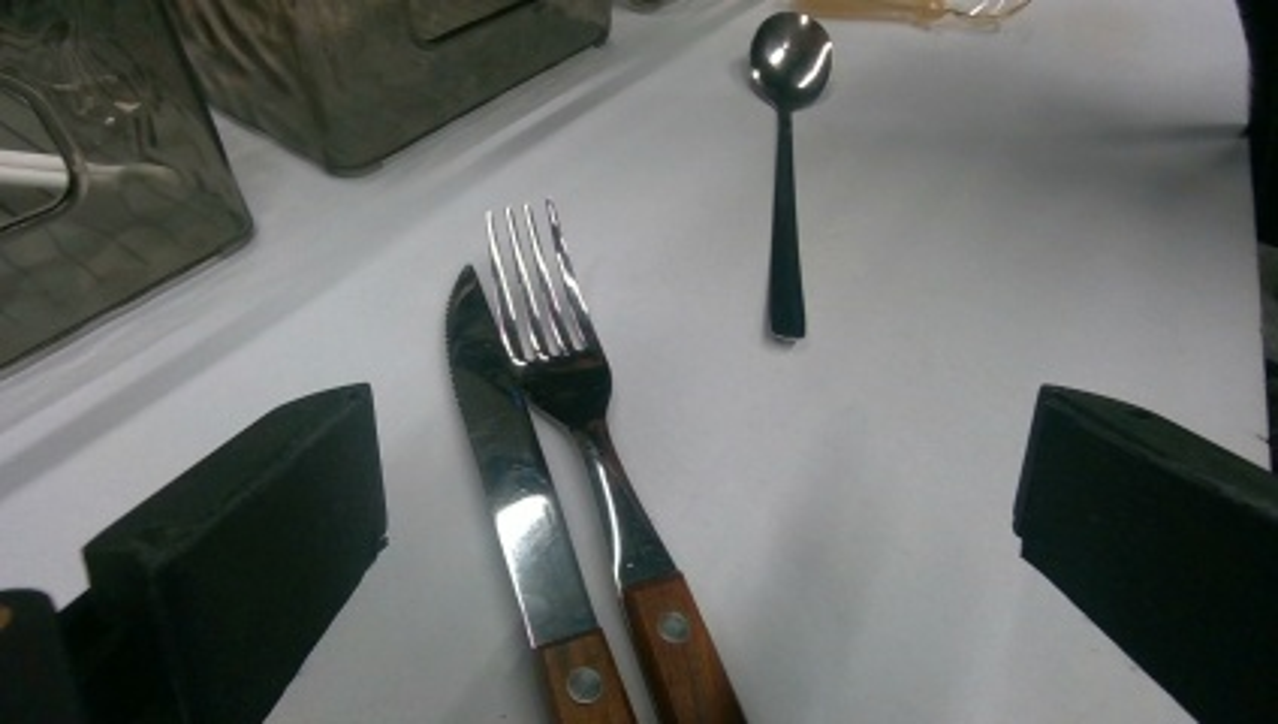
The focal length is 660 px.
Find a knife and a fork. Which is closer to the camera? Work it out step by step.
Knife: pixel (589, 698), depth ~ 11.2 cm
Fork: pixel (553, 342), depth ~ 17.3 cm
Depths: 11.2 < 17.3
Closer: knife
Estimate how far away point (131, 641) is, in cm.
5.1
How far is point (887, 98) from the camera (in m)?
0.287
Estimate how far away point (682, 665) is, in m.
0.118
